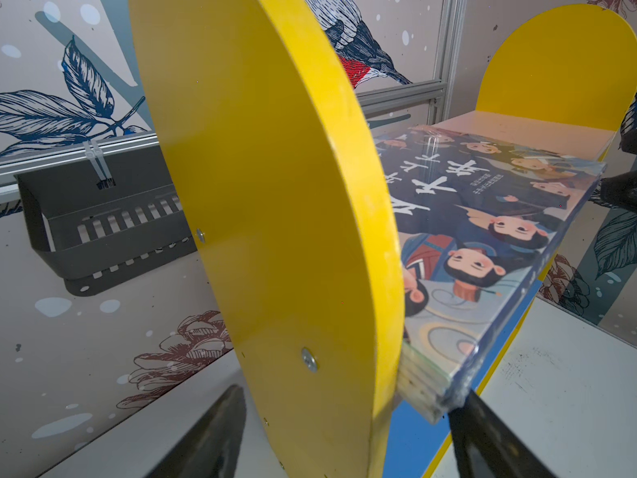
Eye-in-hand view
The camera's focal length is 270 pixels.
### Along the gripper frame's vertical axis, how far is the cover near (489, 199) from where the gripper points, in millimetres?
Up: 34 mm

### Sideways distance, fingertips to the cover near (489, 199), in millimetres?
Right: 87 mm

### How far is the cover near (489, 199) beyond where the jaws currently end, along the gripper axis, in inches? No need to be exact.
4 in

